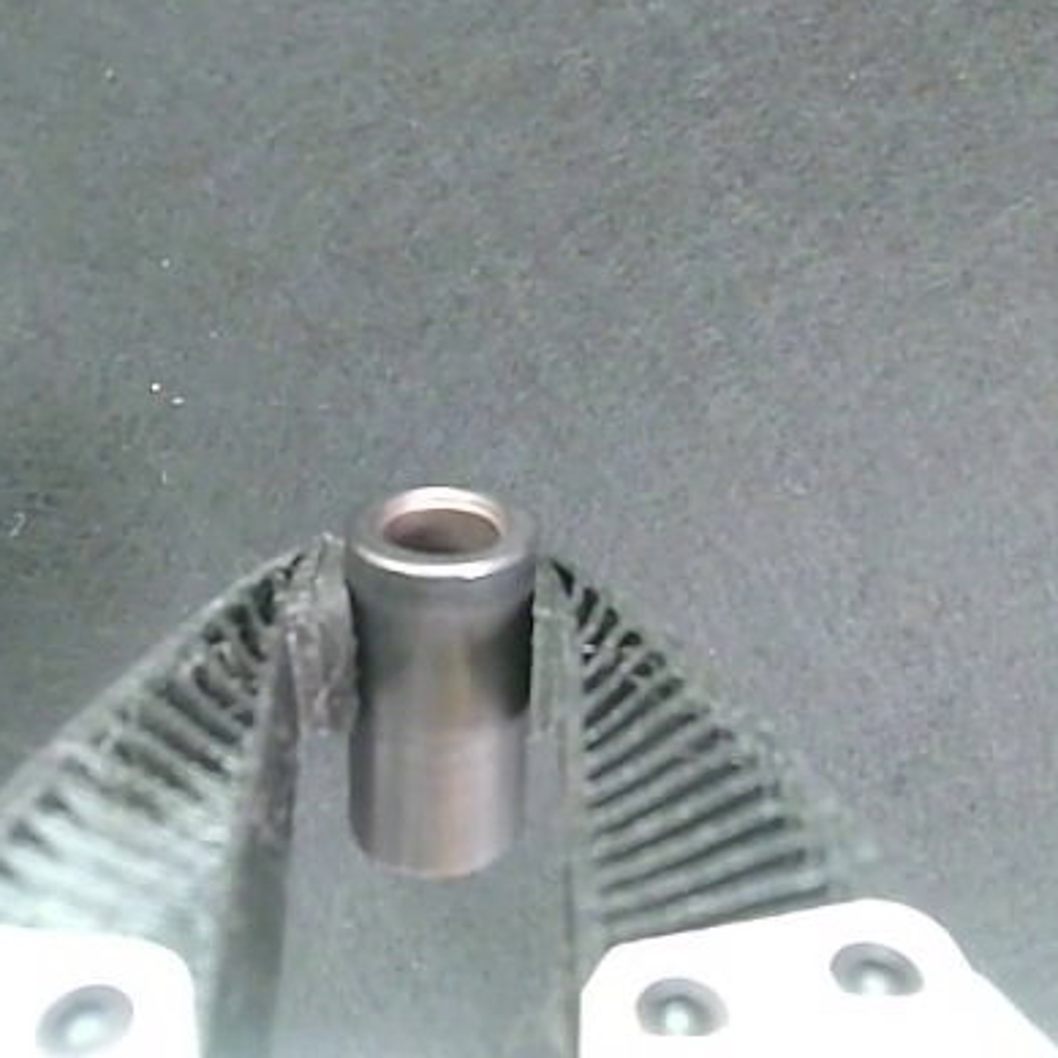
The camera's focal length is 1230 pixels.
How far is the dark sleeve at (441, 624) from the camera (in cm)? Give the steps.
Real size ≈ 4.1 cm
Endpoints: (441, 488), (441, 877)
Size in pixels = 877 - 488 = 389 px
Depth = focal length · real size / size in pixels = 1230 · 4.1 / 389 = 13.0 cm
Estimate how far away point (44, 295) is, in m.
0.202
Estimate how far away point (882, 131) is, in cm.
22.4
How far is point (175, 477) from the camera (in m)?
0.204
